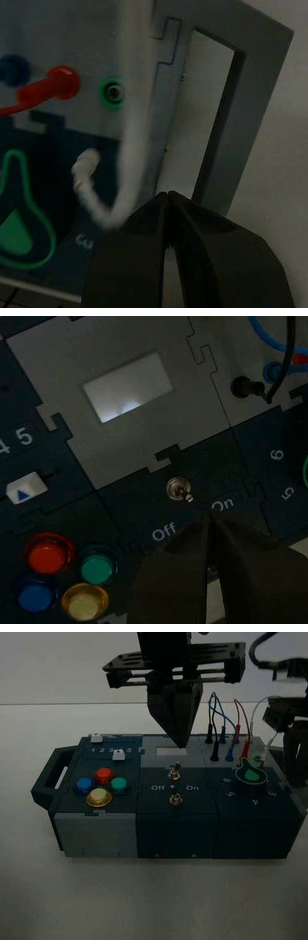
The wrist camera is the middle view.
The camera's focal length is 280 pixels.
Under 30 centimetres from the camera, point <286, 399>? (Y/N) Y.
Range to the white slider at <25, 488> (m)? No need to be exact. 0.17 metres.
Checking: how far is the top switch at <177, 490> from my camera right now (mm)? Close to 186 millimetres.
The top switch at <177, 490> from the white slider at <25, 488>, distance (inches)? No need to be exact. About 4 inches, straight-line.
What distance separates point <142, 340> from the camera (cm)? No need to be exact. About 16 centimetres.
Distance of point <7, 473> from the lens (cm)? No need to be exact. Around 18 centimetres.
